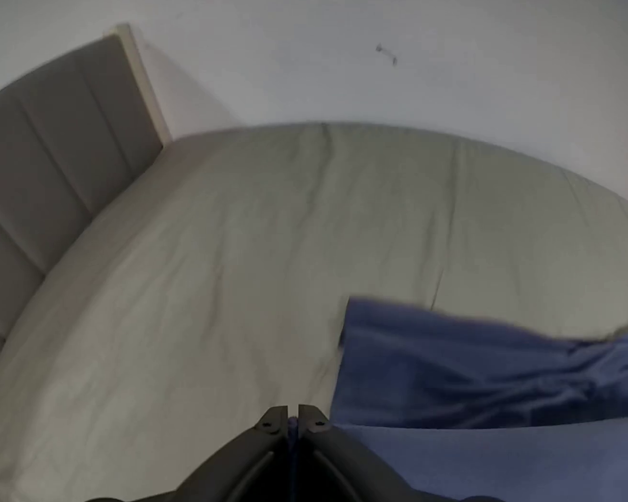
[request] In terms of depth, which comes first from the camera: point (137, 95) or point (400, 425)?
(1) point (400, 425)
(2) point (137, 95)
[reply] (1)
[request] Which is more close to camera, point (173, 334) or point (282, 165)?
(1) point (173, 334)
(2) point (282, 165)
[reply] (1)
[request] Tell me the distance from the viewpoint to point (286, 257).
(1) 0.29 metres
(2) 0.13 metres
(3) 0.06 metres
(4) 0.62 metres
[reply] (1)
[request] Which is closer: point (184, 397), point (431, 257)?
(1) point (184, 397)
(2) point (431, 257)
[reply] (1)
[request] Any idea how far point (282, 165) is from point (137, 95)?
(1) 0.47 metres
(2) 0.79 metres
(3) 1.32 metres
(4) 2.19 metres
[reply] (1)
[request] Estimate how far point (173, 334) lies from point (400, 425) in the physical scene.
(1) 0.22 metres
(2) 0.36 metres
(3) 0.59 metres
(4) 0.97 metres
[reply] (1)
